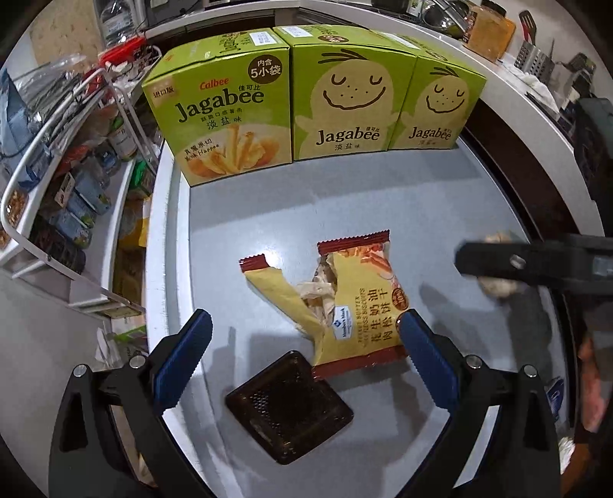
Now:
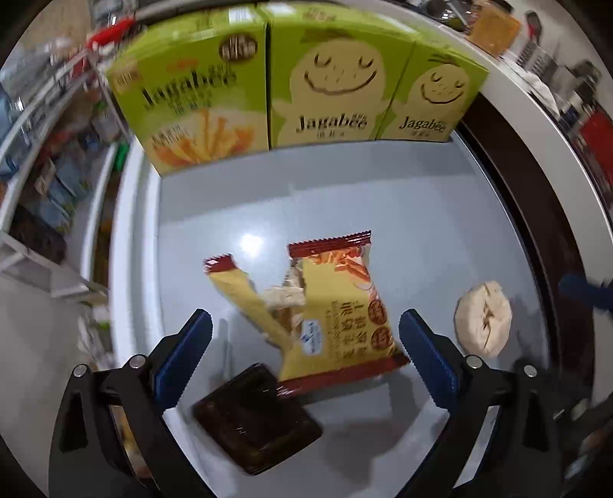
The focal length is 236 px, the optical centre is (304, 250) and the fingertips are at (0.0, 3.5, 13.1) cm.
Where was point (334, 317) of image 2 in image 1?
[362, 303]
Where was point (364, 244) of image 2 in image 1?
[384, 242]
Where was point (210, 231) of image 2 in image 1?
[240, 235]
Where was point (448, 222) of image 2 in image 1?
[458, 221]
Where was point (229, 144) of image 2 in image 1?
[256, 157]
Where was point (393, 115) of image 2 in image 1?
[403, 126]
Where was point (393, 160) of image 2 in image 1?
[405, 167]
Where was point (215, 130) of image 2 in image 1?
[244, 143]
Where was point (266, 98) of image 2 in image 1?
[290, 114]
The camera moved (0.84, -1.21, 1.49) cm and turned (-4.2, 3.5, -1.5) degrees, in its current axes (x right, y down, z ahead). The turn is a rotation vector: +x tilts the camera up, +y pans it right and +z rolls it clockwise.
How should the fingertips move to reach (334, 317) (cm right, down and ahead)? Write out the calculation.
Match in image 1: (362, 303)
Lens distortion: small
With the camera's turn undone = (362, 303) rotated by (4.2, -3.5, 1.5) degrees = (345, 286)
Parallax in y = 286 - 317 = -31 px
Pixels from centre = 286 - 250 = 36 px
Depth = (focal length · move down - pixels from centre · move ahead) / parallax = (236 · (-1.21) - 36 · 1.49) / (-31) = (-285.56 - 53.64) / (-31) = -339.2 / (-31) = 10.9 cm
Right of the camera = (x - centre x) · depth / focal length = (334 - 304) · 10.9 / 236 = 1.4 cm
Down from the camera = (y - centre y) · depth / focal length = (317 - 250) · 10.9 / 236 = 3.1 cm
Offset = (right, down, depth) - fingertips = (1.4, 3.1, 10.9) - (0.0, 3.5, 13.1) = (1.4, -0.4, -2.2) cm
Would closing now pinch that exact spot? yes
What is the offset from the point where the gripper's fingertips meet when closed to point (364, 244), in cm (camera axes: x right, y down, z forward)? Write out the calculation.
Match in image 1: (384, 242)
Lens distortion: small
With the camera's turn undone = (384, 242) rotated by (4.2, -3.5, 1.5) degrees = (369, 227)
Parallax in y = 227 - 244 = -17 px
Pixels from centre = 227 - 250 = -23 px
Depth = (focal length · move down - pixels from centre · move ahead) / parallax = (236 · (-1.21) - (-23) · 1.49) / (-17) = (-285.56 - (-34.27)) / (-17) = -251.29 / (-17) = 14.8 cm
Right of the camera ≈ 3.9 cm
Down from the camera ≈ -0.3 cm
Offset = (right, down, depth) - fingertips = (3.9, -0.3, 14.8) - (0.0, 3.5, 13.1) = (3.9, -3.8, 1.7) cm
Would closing now pinch that exact spot? no
